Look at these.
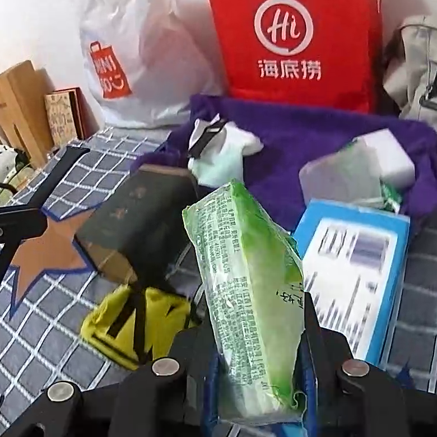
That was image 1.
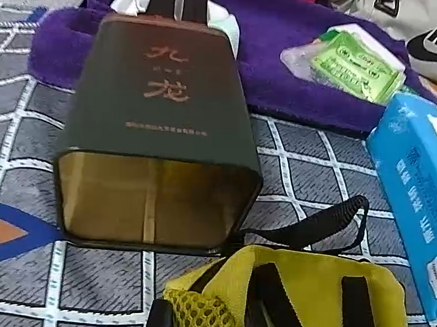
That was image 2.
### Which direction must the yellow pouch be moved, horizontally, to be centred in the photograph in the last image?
left

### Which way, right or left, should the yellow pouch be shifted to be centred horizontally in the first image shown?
right

